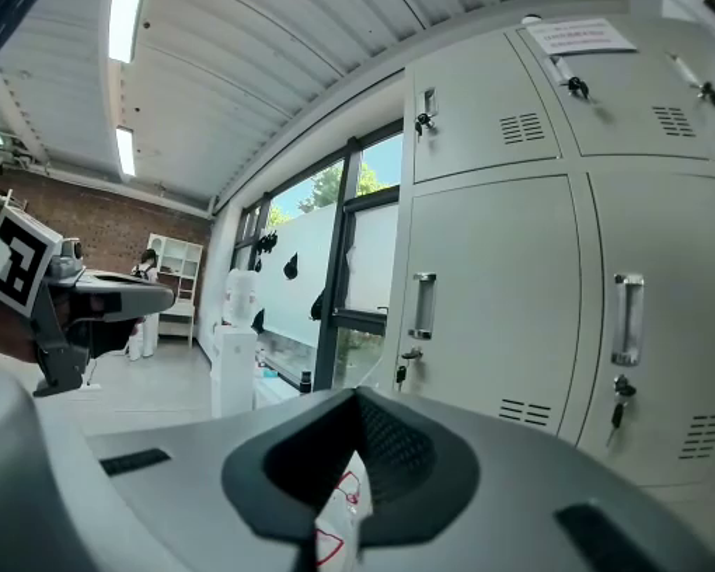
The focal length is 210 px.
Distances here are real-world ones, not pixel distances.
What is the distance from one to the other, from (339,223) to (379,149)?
0.733 meters

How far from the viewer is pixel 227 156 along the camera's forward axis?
2.299m

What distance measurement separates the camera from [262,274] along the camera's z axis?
248.9cm

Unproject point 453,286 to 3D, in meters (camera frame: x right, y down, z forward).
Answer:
(0.145, 0.001, 0.305)

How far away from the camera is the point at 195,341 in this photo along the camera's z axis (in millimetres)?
3371

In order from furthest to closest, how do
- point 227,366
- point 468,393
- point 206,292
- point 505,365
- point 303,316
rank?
point 206,292 → point 303,316 → point 227,366 → point 468,393 → point 505,365

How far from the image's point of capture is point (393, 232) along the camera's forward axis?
1.304 metres

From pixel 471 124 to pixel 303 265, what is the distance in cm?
176.4

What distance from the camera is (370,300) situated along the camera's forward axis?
135.2 cm

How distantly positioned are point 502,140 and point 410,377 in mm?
424

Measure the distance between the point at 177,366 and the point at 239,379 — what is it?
1682 millimetres

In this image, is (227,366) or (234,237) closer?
(227,366)

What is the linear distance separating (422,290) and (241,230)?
3771 mm

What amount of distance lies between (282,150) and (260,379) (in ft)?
7.544

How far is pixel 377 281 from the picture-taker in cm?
133.5

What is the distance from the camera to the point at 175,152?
2.053 meters

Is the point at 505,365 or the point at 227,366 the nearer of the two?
the point at 505,365

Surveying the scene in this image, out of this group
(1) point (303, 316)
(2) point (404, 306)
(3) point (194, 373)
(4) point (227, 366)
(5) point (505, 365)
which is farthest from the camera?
(3) point (194, 373)

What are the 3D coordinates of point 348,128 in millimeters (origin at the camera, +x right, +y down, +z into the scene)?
(-73, -1310, 1518)

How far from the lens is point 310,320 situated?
1.748m

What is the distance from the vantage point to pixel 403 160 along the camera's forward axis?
402mm

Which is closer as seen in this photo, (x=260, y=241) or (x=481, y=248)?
(x=481, y=248)

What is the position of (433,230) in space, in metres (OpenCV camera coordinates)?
(0.128, -0.093, 0.339)
